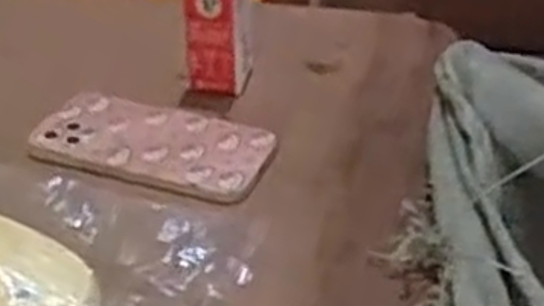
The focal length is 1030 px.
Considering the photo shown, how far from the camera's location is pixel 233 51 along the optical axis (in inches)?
29.70

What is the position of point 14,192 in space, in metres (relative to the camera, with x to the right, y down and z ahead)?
(-0.151, 0.023, 0.626)

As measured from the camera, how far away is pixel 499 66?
2.304 feet

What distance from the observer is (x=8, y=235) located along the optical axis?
0.624 metres

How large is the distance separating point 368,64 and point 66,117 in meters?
0.237

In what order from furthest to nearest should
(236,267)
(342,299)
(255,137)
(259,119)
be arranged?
(259,119) > (255,137) > (342,299) > (236,267)

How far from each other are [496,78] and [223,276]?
0.846 feet

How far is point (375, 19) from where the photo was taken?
33.69 inches

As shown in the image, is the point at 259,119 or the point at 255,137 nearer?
the point at 255,137

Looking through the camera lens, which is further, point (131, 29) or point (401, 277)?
point (131, 29)

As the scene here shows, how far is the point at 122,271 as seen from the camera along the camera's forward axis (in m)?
0.614

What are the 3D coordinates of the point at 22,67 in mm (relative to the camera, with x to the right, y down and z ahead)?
(-199, -68, 849)

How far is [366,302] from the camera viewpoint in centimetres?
60.9

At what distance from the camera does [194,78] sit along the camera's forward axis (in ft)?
2.553

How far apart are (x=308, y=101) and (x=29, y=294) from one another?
1.052ft

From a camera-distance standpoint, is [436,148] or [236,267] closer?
[236,267]

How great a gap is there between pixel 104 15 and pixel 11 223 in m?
0.288

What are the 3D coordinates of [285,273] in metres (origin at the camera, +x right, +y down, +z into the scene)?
(0.009, 0.073, 0.626)

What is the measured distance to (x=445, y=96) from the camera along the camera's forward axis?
2.331ft

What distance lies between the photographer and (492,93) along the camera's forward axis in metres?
0.688

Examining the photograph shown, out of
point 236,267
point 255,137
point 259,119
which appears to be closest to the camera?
point 236,267

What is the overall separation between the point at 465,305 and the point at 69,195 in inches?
9.37

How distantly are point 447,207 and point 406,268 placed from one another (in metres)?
0.046
